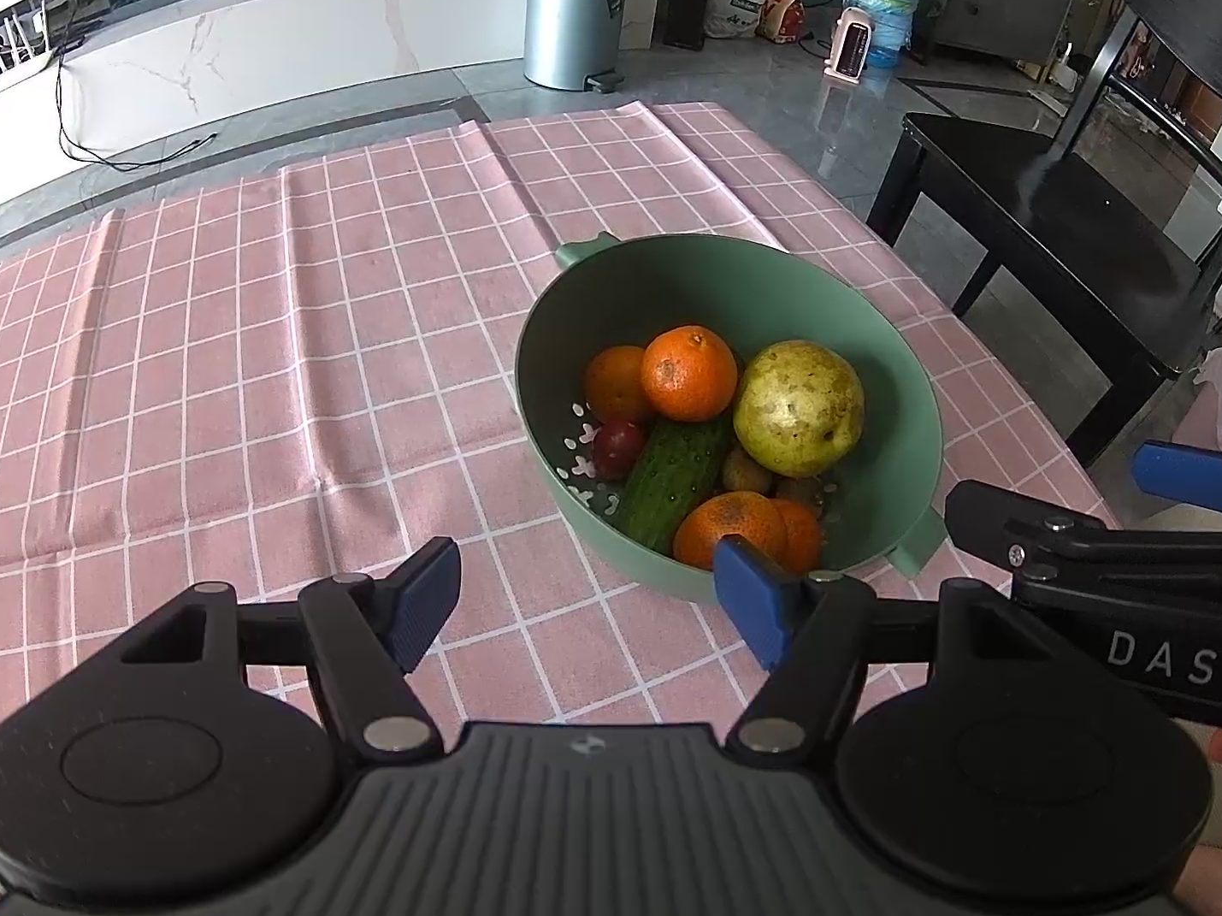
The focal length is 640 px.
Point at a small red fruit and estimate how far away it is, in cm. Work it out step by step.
Location: (618, 440)
Edge pixels: (600, 479), (629, 422)
Apparent size = sqrt((629 - 600)**2 + (479 - 422)**2) = 64 px
Physical size ~ 3.2 cm
Distance from the camera = focal length * physical size / apparent size = 640 * 3.2 / 64 = 32.0 cm
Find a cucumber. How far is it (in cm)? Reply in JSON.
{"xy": [675, 472], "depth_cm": 28.2}
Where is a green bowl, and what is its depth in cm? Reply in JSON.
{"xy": [633, 290], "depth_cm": 33.7}
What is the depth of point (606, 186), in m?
0.498
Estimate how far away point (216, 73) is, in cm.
125.4
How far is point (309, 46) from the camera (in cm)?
133.0
